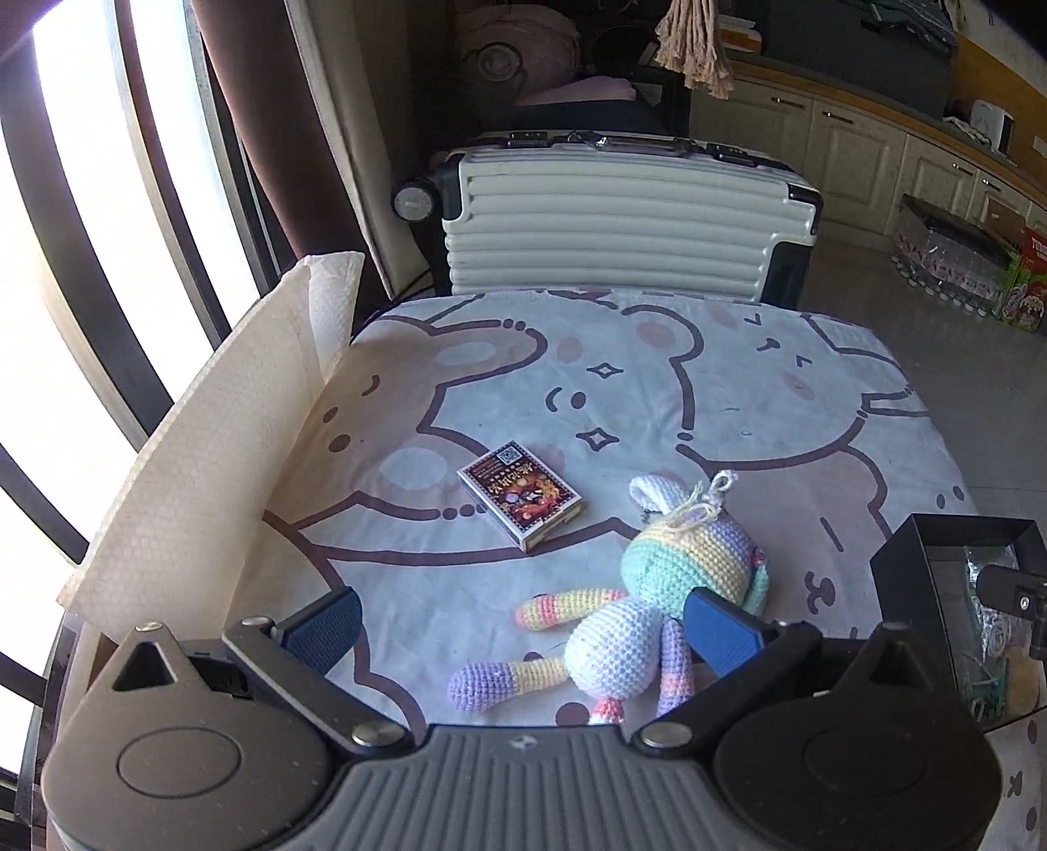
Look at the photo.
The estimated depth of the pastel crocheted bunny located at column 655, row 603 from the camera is 28.5cm.
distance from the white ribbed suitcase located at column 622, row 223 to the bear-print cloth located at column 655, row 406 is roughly 24.9cm
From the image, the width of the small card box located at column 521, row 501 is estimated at 6.1cm.
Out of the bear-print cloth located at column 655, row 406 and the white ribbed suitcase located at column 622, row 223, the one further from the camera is the white ribbed suitcase.
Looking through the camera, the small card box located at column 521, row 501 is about 37.3cm away.
